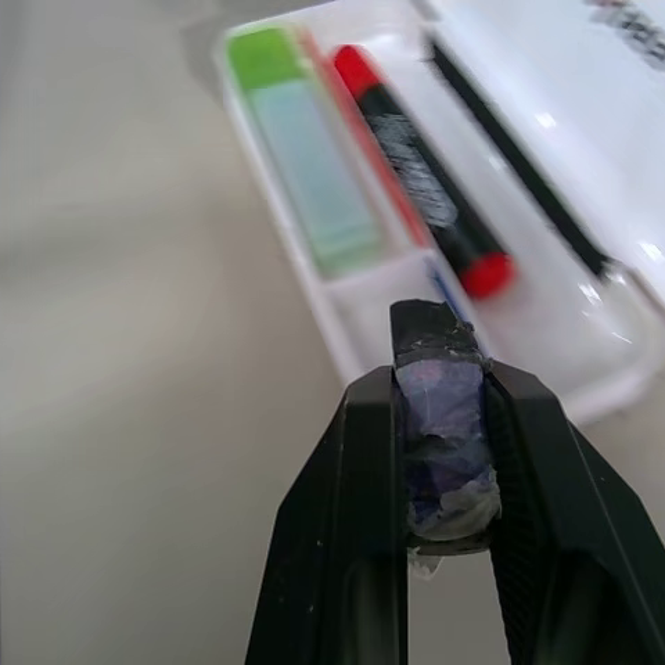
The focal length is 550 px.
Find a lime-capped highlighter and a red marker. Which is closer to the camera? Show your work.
Lime-capped highlighter: at (279, 90), depth ≈ 20.3 cm
Red marker: at (475, 255), depth ≈ 16.5 cm
Comparison: 16.5 < 20.3
Answer: red marker
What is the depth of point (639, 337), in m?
0.17
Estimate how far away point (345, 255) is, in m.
0.17
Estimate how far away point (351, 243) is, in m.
0.17
